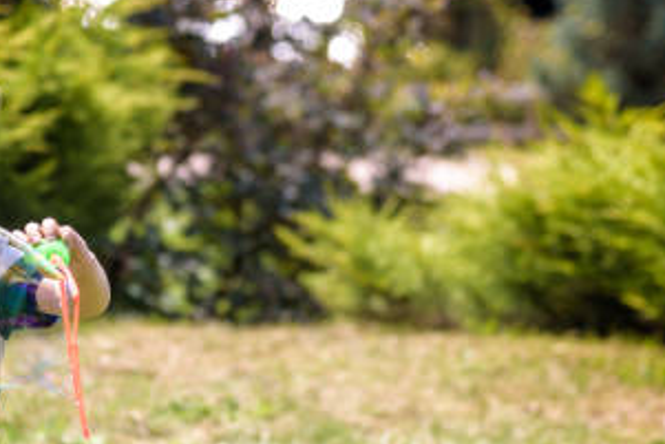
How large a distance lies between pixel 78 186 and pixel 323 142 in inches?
79.6

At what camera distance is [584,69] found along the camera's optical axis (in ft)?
58.4

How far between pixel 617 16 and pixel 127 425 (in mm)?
15541

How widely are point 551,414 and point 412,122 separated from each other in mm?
3159

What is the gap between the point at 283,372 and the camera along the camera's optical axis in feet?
15.6

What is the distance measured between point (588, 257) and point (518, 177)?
2.01 feet

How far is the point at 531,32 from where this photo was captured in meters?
20.9

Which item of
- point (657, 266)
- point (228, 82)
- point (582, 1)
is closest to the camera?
point (657, 266)

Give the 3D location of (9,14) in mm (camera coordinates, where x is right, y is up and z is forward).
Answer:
(-1773, 1145, 5537)

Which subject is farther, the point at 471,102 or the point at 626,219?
the point at 471,102

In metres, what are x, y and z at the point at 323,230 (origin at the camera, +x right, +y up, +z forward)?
(-0.06, -0.05, 6.29)

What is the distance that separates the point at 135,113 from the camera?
231 inches

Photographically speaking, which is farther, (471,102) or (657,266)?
(471,102)

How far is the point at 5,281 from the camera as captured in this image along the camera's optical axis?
66.3 inches

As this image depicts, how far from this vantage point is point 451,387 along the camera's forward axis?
472 cm

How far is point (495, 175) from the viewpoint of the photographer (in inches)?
236

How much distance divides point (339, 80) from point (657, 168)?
2367 mm

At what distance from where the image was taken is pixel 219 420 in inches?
157

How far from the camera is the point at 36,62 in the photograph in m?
5.10

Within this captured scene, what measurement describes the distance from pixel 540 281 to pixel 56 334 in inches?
175

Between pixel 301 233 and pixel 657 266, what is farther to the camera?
pixel 301 233

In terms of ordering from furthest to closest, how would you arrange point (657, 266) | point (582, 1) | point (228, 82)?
point (582, 1)
point (228, 82)
point (657, 266)

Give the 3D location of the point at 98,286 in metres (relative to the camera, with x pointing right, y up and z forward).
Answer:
(-0.41, -0.11, 1.81)
